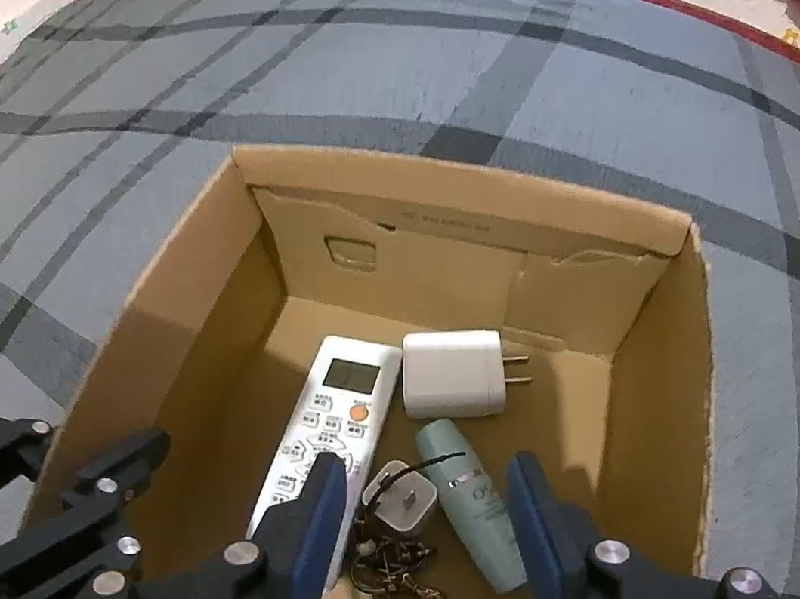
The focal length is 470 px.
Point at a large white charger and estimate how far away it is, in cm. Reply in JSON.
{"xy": [452, 374], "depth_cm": 22.7}
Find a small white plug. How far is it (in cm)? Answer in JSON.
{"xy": [406, 497], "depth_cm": 19.2}
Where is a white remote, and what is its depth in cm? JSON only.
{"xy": [335, 418], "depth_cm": 22.6}
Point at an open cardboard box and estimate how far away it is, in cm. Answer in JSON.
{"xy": [664, 305], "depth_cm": 18.2}
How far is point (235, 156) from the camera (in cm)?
19.7
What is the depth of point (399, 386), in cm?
24.8
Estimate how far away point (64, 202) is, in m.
0.368
